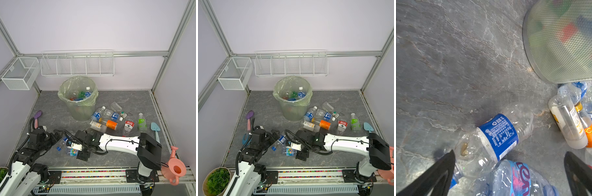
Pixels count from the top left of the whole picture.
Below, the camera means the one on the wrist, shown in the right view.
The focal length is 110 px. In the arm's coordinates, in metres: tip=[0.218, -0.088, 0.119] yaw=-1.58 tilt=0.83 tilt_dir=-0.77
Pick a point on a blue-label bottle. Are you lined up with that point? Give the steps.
Blue-label bottle: at (498, 133)
Spot straight below the gripper: (466, 136)
Offset right in the picture: about 0.030 m
Offset up in the picture: about 0.007 m
Picture right, in the arm's axes = (cos(yaw), sin(yaw)) = (cos(-1.58), sin(-1.58)) = (-0.009, -1.000)
Picture up, in the arm's axes = (-sin(yaw), cos(yaw)) = (1.000, -0.009)
Move = offset right * picture right + offset up * picture up = 0.030 * (-0.009, -1.000) + 0.007 * (1.000, -0.009) = (0.007, -0.030) m
New position = tip + move = (0.218, -0.088) + (0.007, -0.030) = (0.225, -0.118) m
Length of the move = sqrt(0.007^2 + (-0.030)^2) = 0.031 m
Lined up (within 0.02 m)? 0.031 >= 0.02, so no
